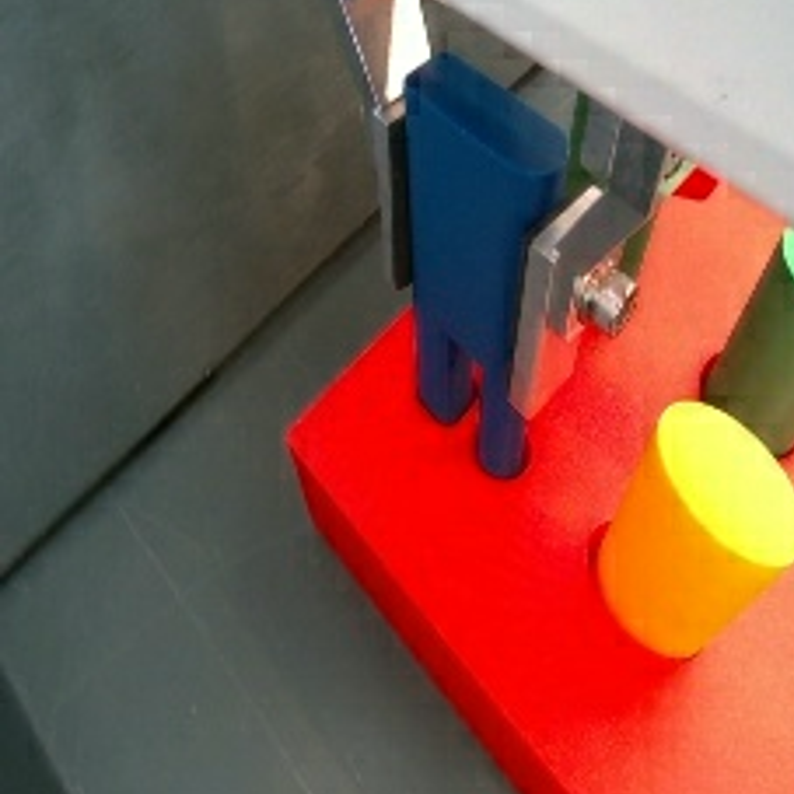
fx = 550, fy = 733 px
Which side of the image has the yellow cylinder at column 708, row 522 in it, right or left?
right
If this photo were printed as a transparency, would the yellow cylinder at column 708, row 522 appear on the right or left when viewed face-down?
left
